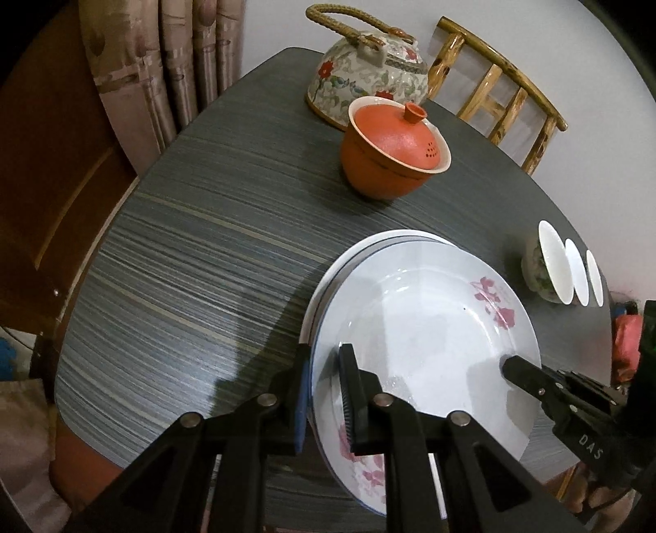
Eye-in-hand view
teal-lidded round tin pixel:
not in frame
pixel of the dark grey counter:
(x=197, y=254)
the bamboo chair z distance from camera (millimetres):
373
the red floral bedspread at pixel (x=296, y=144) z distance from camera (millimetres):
no red floral bedspread visible
